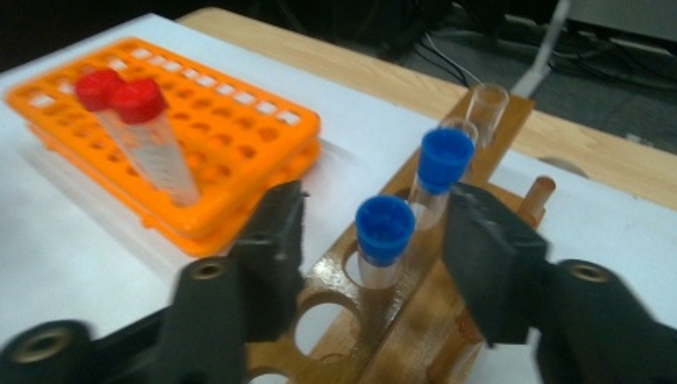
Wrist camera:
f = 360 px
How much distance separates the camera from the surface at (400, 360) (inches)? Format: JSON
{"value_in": 6.8}
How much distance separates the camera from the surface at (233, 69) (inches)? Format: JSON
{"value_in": 15.5}
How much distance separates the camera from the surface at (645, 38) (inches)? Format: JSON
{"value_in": 61.5}
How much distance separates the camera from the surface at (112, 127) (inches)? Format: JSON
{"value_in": 6.7}
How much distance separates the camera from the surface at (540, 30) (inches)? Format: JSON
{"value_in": 70.5}
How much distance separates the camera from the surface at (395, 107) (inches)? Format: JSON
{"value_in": 13.3}
